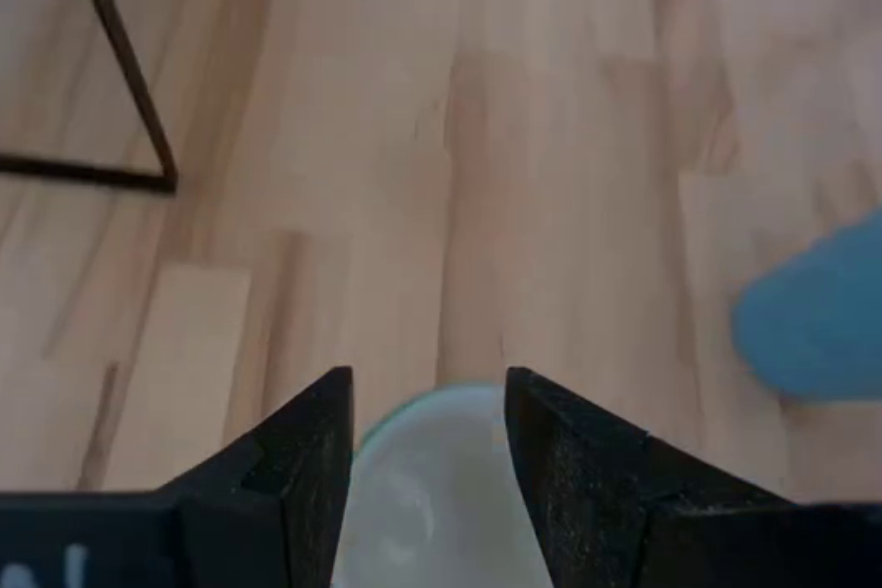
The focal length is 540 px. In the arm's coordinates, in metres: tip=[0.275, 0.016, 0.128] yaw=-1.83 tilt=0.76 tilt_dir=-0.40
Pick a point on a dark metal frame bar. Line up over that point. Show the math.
Dark metal frame bar: pixel (145, 183)
Where the gripper would land: (372, 469)
Offset right in the picture ≈ -0.115 m
Offset up in the picture ≈ 0.132 m
Picture right, in the arm's axes = (cos(yaw), sin(yaw)) = (cos(-1.83), sin(-1.83)) = (-0.256, -0.967)
Picture up, in the arm's axes = (-sin(yaw), cos(yaw)) = (0.967, -0.256)
Move = offset right · picture right + offset up · picture up = -0.115 · (-0.256, -0.967) + 0.132 · (0.967, -0.256) = (0.157, 0.077) m
Goal = tip + move = (0.275, 0.016) + (0.157, 0.077) = (0.432, 0.093) m
Length of the move = √(0.157² + 0.077²) = 0.175 m
Lined up before moving (within 0.02 m)? 0.175 ≥ 0.02, so no
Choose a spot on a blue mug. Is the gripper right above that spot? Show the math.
Blue mug: pixel (826, 313)
Where the gripper would land: (372, 469)
Offset right in the picture ≈ 0.194 m
Offset up in the picture ≈ 0.062 m
Picture right, in the arm's axes = (cos(yaw), sin(yaw)) = (cos(-1.83), sin(-1.83)) = (-0.256, -0.967)
Picture up, in the arm's axes = (-sin(yaw), cos(yaw)) = (0.967, -0.256)
Move = offset right · picture right + offset up · picture up = 0.194 · (-0.256, -0.967) + 0.062 · (0.967, -0.256) = (0.010, -0.203) m
Goal = tip + move = (0.275, 0.016) + (0.010, -0.203) = (0.285, -0.187) m
Length of the move = √(0.010² + (-0.203)²) = 0.203 m
Lined up (within 0.02 m)? 0.203 ≥ 0.02, so no
